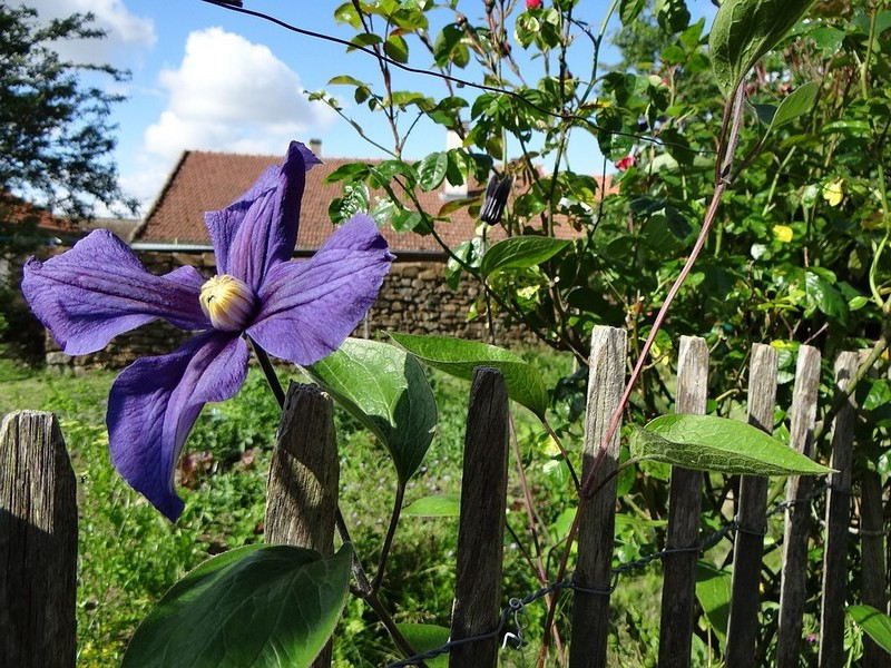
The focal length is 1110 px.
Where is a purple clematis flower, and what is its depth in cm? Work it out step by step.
Position in the image: (209, 308)
Endpoints: (66, 352), (373, 222)
Size in the image = sqrt((373 - 66)**2 + (352 - 222)**2) = 333 px
Physical size ~ 10.6 cm
Depth = focal length * physical size / size in the image = 1110 * 10.6 / 333 = 35.3 cm
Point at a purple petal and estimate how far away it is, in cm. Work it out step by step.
Position in the image: (106, 294)
Endpoints: (21, 290), (197, 296)
Size in the image = sqrt((197 - 21)**2 + (296 - 290)**2) = 176 px
Physical size ~ 5.6 cm
Depth = focal length * physical size / size in the image = 1110 * 5.6 / 176 = 35.3 cm
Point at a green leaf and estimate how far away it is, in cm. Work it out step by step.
Position in the image: (717, 447)
Endpoints: (633, 433), (829, 469)
Size in the image = sqrt((829 - 633)**2 + (469 - 433)**2) = 199 px
Physical size ~ 6.6 cm
Depth = focal length * physical size / size in the image = 1110 * 6.6 / 199 = 36.8 cm
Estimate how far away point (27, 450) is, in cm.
36.2
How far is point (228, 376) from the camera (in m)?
0.349
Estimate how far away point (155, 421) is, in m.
0.349
